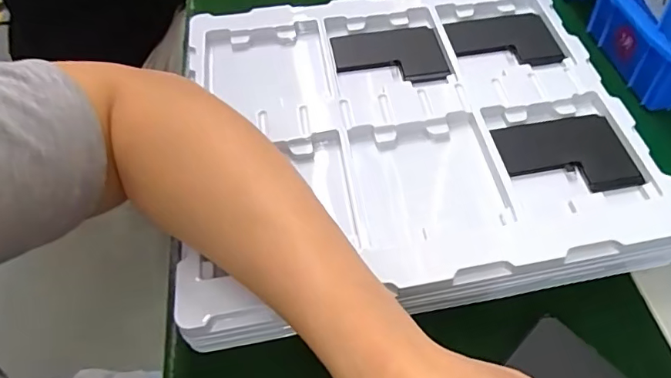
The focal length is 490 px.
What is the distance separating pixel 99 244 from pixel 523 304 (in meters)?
1.01

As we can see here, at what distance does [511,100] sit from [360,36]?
14.2 cm

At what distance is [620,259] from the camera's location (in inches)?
11.53

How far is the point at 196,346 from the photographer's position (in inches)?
11.44

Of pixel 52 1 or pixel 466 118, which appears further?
pixel 52 1

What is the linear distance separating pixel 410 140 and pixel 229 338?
17.7 centimetres

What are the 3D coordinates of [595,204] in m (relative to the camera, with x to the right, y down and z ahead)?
(0.171, 0.010, 0.305)

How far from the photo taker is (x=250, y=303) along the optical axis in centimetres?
28.1

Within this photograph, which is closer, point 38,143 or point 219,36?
point 38,143

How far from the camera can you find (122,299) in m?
1.13

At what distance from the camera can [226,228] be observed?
0.25 meters

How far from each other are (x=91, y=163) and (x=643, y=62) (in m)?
0.41

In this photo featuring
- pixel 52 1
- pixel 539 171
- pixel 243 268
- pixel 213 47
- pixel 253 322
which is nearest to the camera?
pixel 243 268

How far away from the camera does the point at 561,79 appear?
36.7cm

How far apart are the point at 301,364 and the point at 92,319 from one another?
3.155 feet

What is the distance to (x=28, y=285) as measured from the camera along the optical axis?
3.501ft

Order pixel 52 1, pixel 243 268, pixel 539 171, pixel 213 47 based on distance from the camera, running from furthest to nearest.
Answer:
pixel 52 1 → pixel 213 47 → pixel 539 171 → pixel 243 268

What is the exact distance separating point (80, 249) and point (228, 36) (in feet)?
2.77

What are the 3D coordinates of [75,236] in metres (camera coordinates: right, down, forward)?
(-0.534, 0.096, 1.087)

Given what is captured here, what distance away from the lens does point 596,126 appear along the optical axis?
34.5cm

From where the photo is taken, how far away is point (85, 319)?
110.1 centimetres

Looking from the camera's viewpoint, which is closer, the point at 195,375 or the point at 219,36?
the point at 195,375

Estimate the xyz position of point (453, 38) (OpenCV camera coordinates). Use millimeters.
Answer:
(103, -131, 413)
